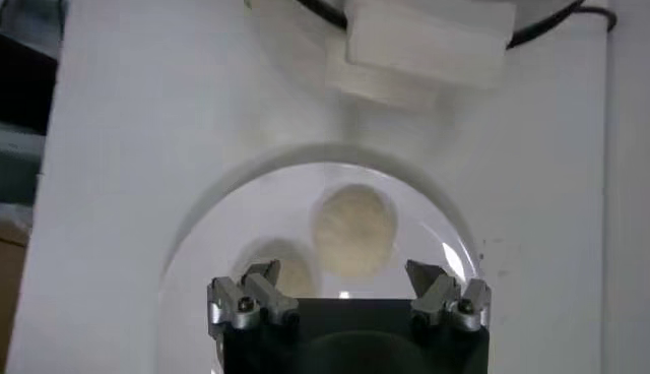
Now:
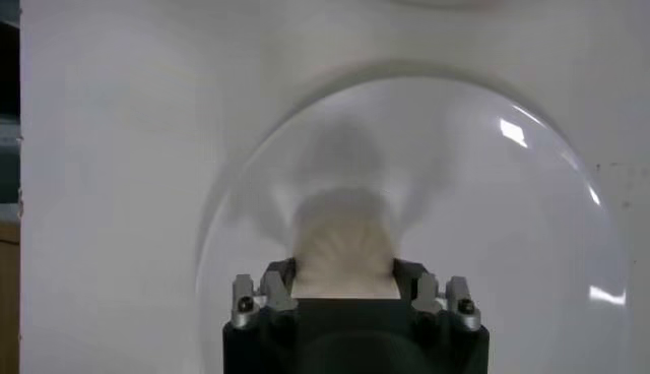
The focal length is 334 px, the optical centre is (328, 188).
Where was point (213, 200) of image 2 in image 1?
[180, 236]
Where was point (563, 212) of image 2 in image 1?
[449, 272]
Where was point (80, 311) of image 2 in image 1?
[63, 312]
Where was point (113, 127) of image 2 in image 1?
[111, 172]
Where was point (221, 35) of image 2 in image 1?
[203, 112]
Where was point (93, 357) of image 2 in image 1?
[68, 350]
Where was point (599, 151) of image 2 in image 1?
[485, 227]
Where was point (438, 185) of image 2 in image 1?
[353, 242]
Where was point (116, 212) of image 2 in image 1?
[103, 237]
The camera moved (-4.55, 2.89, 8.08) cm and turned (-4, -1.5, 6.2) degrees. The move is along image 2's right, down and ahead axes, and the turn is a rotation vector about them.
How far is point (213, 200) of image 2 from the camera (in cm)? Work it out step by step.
Same point in image 1: (180, 236)
Lens distortion: small
Corrected for the turn = (180, 236) rotated by (4, 1.5, -6.2) degrees = (196, 227)
Shift in y = 227 - 200 = 27 px
Pixels from centre = 227 - 188 = 39 px
Depth = (focal length * move down - pixels from centre * move ahead) / shift = (334 * 2.89 - 39 * 8.08) / 27 = (965.26 - 315.12) / 27 = 650.14 / 27 = 24.1 cm
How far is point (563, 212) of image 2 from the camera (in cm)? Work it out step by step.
Same point in image 1: (449, 272)
Lens distortion: small
Corrected for the turn = (449, 272) rotated by (4, 1.5, -6.2) degrees = (464, 234)
Shift in x = 464 - 563 = -99 px
Pixels from centre = 464 - 328 = 136 px
Depth = (focal length * move right - pixels from centre * move ahead) / shift = (334 * (-4.55) - 136 * 8.08) / (-99) = (-1519.7 - 1098.88) / (-99) = -2618.58 / (-99) = 26.5 cm
